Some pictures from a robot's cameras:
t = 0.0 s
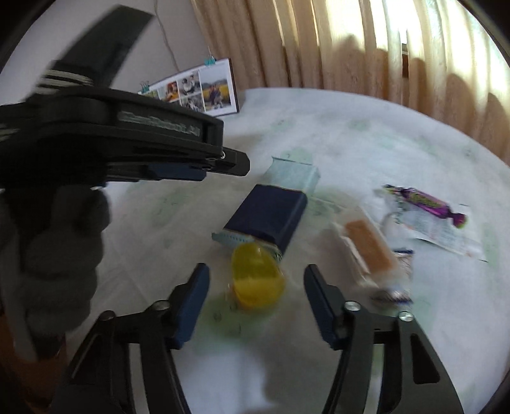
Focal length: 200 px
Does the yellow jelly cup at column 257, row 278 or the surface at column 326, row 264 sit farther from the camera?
surface at column 326, row 264
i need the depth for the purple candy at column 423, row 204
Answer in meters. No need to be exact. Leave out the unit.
0.11
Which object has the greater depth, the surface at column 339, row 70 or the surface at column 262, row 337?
surface at column 339, row 70
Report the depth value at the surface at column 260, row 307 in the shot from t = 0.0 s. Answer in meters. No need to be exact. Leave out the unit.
0.12
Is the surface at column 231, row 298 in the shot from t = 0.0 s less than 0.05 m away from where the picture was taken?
Nope
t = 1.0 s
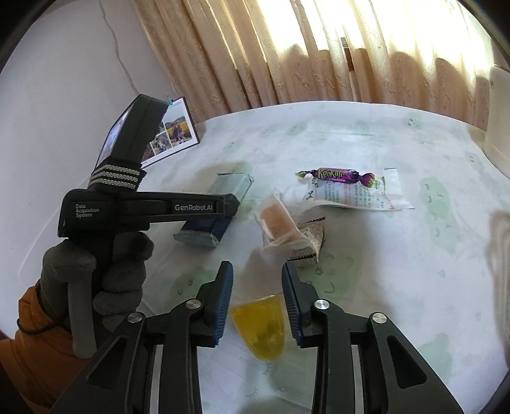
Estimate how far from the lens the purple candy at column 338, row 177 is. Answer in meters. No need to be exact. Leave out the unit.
0.17
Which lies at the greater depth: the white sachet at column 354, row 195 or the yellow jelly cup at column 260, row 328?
white sachet
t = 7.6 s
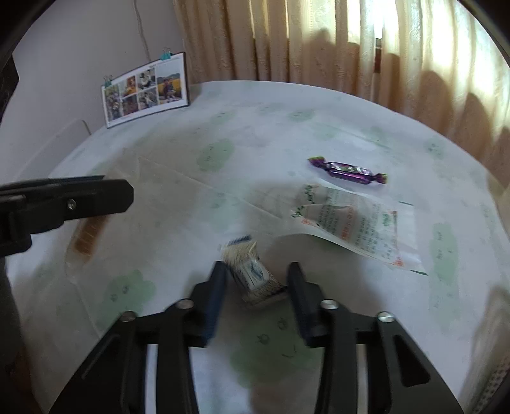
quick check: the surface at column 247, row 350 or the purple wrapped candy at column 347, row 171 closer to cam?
surface at column 247, row 350
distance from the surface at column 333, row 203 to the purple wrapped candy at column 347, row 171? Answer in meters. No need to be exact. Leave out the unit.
0.07
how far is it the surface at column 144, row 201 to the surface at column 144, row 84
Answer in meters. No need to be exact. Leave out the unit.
0.39
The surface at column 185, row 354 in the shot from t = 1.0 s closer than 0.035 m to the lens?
Nope
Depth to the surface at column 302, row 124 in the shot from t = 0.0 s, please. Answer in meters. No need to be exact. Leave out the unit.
0.30
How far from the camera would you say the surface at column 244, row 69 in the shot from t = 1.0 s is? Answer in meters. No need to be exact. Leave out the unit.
0.74
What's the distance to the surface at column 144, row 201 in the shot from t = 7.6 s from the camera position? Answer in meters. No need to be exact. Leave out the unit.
0.19
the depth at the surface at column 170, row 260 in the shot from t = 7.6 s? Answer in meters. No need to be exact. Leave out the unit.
0.14
